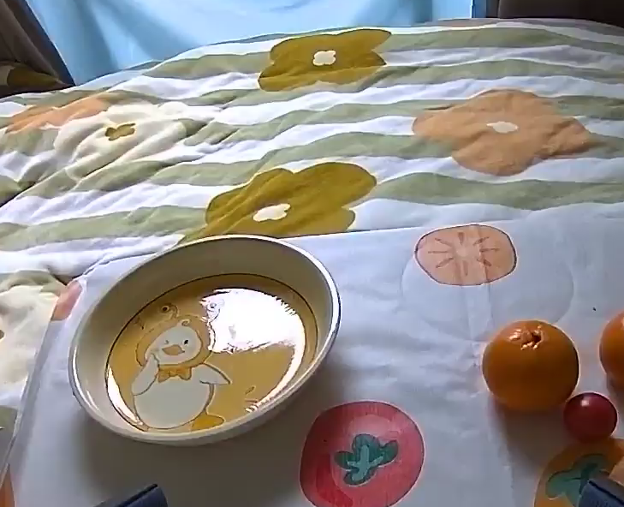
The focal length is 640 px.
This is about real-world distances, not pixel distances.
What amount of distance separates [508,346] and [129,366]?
0.896 feet

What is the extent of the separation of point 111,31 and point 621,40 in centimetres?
133.9

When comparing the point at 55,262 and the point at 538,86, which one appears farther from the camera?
the point at 538,86

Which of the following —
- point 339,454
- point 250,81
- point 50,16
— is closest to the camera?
point 339,454

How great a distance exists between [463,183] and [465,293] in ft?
1.496

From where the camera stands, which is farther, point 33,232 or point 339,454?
point 33,232

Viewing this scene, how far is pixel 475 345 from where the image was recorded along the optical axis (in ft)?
1.422

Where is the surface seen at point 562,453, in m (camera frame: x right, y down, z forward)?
(0.152, 0.120, 0.353)

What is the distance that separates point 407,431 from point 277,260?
0.177 metres

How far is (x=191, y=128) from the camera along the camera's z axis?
1198mm

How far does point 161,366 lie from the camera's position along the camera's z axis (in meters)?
0.456

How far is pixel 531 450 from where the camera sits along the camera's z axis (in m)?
0.360

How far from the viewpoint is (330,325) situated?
1.386 feet

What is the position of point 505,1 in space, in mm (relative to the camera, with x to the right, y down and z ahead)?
(481, -668, 1514)

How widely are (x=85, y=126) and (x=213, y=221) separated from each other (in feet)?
1.547

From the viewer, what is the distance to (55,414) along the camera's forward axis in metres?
0.438

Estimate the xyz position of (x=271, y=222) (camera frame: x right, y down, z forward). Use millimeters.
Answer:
(-56, -44, 893)

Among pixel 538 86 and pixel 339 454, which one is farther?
pixel 538 86

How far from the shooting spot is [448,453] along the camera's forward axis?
36.9cm

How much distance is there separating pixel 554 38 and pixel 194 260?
1062 millimetres

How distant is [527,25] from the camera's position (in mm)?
1307

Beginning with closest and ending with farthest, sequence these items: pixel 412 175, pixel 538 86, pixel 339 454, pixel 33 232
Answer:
pixel 339 454
pixel 412 175
pixel 33 232
pixel 538 86

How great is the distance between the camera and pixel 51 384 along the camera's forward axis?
1.506ft
